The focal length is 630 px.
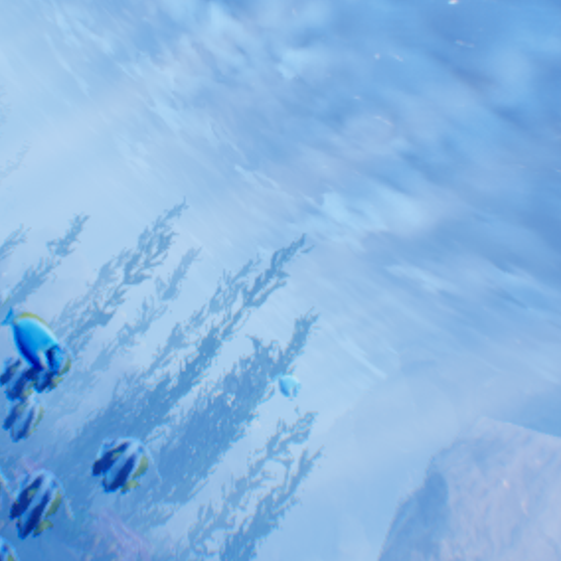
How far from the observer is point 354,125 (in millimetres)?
17609

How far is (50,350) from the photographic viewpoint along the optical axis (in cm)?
396

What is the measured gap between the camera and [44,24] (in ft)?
108

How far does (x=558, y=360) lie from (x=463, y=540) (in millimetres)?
7253

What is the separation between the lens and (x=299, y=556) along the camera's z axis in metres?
31.5

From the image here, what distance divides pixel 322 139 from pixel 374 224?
4.11m

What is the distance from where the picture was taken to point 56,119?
190 ft

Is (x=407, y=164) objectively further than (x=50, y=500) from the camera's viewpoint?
Yes

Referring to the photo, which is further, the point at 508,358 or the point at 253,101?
the point at 508,358

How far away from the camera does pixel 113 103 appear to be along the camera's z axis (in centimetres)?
3601

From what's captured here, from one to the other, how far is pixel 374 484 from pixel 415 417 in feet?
16.0

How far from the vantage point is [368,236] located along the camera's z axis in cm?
2384

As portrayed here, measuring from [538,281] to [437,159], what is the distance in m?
4.42

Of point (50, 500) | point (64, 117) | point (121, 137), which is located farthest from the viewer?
point (64, 117)

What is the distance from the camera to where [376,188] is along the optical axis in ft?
65.7

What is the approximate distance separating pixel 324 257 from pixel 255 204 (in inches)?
172

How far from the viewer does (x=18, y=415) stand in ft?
25.4

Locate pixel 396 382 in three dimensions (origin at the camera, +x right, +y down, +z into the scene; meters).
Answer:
(5.77, 4.87, 35.05)

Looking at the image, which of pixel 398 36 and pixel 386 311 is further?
pixel 386 311

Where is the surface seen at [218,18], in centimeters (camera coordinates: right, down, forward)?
(-188, -795, 1796)

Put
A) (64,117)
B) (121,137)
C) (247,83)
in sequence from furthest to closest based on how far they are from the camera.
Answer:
(64,117), (121,137), (247,83)

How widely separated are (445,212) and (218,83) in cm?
943

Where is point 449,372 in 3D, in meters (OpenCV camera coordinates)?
(6.31, 3.22, 26.12)
